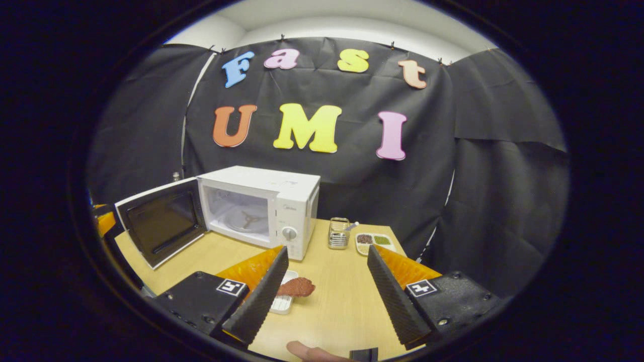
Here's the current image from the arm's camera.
the point at column 256, row 112 distance to camera - 81.6 cm
the point at column 266, row 133 depth from viewpoint - 85.5 cm
distance camera to the point at column 443, row 216 - 74.5 cm
Euclidean the point at column 224, row 261–the point at column 266, row 133 - 77.6 cm
depth reading for the point at column 267, row 120 - 83.8 cm
the point at column 435, row 167 camera range - 75.8 cm
camera range to the point at column 224, row 261 - 39.2 cm
